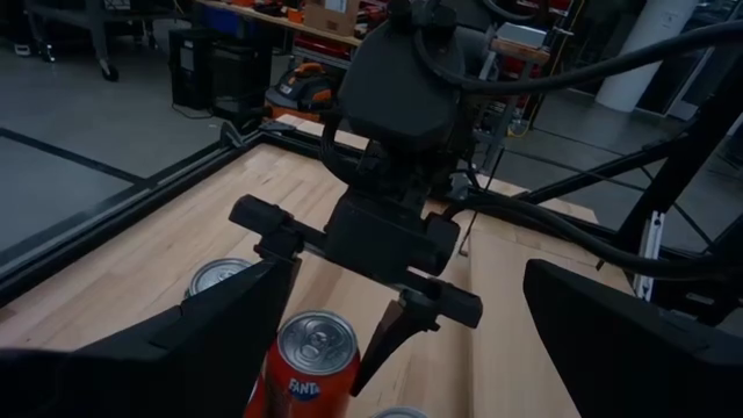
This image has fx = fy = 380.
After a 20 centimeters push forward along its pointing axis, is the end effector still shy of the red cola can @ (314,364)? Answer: no
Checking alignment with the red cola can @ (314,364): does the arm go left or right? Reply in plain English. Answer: Relative to my fingers, the red cola can @ (314,364) is on my left.
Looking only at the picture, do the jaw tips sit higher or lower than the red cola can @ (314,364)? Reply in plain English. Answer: In the picture, the jaw tips appear higher than the red cola can @ (314,364).
